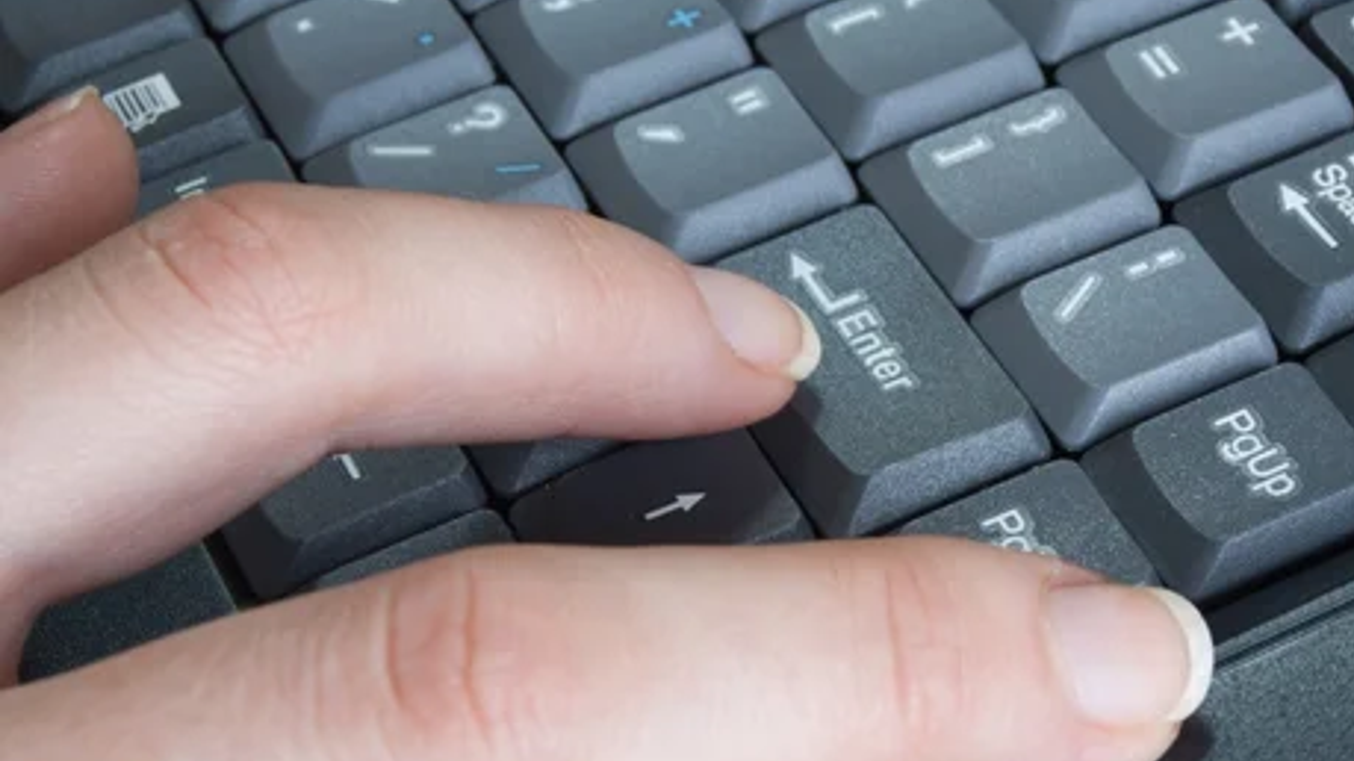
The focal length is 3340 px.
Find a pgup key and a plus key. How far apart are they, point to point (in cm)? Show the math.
Pgup key: pixel (1243, 482), depth ~ 20.1 cm
Plus key: pixel (1210, 95), depth ~ 21.7 cm
Difference in the image plane ~ 2.5 cm
Depth difference = 21.7 - 20.1 = 1.6 cm
Total distance = sqrt(difference in the image plane**2 + depth difference**2) = sqrt(2.5**2 + 1.6**2) = 3.0 cm
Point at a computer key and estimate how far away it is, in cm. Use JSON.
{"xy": [886, 384], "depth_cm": 20.7}
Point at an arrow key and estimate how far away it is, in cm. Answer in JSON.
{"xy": [668, 499], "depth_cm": 20.5}
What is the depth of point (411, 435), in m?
0.20
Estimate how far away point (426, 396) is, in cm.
20.1
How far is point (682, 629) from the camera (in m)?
0.18
